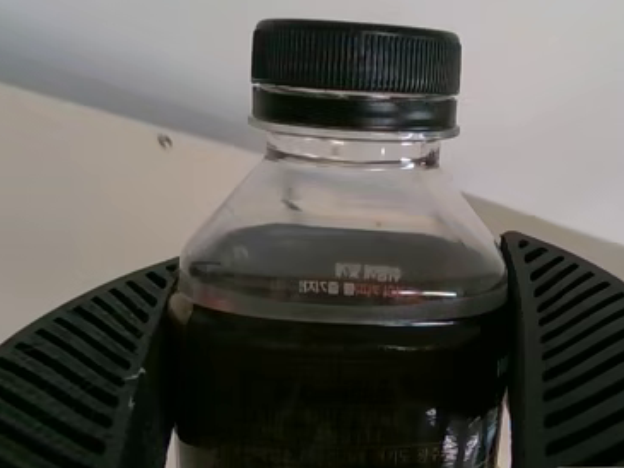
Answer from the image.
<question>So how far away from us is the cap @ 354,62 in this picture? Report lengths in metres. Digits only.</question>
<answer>0.101</answer>
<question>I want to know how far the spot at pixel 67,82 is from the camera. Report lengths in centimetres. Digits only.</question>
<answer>68.6</answer>
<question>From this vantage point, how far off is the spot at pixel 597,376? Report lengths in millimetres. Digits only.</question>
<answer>85</answer>
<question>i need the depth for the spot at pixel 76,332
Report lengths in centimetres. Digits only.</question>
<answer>10.3</answer>
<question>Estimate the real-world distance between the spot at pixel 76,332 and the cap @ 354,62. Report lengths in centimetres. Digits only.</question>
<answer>5.8</answer>
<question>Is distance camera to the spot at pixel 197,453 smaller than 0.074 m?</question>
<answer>Nope</answer>
